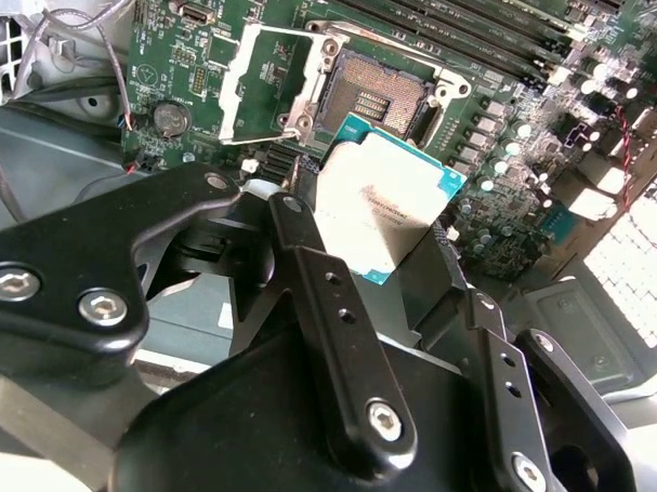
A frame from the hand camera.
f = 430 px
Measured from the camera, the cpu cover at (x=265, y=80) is 9.9 in away.
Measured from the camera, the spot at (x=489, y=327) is 4.4 in away.
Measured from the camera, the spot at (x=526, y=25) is 9.0 in away.
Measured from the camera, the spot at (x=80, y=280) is 2.6 in away.
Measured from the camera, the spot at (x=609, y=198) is 10.3 in away.
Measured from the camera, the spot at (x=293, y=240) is 3.9 in away.
